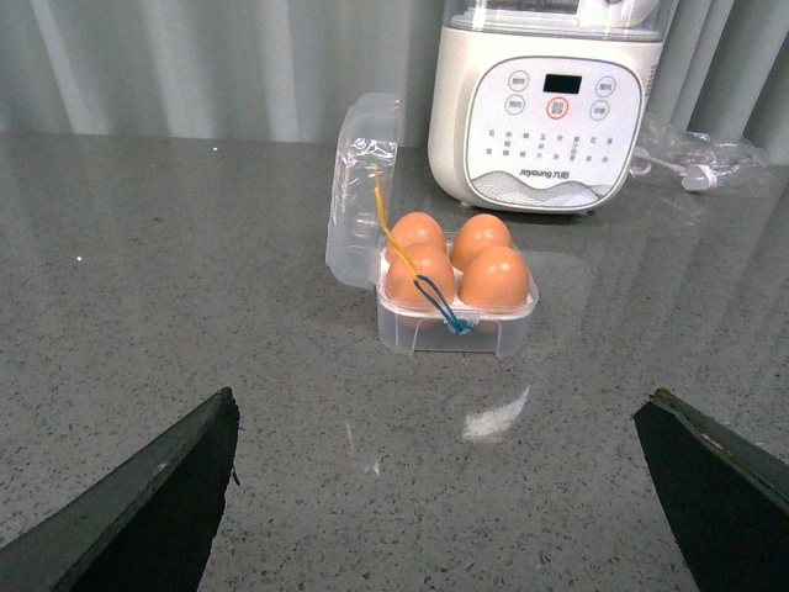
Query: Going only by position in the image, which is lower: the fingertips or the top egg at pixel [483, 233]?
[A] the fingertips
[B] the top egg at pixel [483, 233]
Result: A
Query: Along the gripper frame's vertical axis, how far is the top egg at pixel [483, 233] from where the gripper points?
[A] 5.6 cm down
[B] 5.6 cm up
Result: A
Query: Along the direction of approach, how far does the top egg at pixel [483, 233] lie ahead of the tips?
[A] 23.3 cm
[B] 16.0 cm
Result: A
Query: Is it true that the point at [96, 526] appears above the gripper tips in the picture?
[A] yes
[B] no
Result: B
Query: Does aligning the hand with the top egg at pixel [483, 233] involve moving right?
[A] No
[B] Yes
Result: B
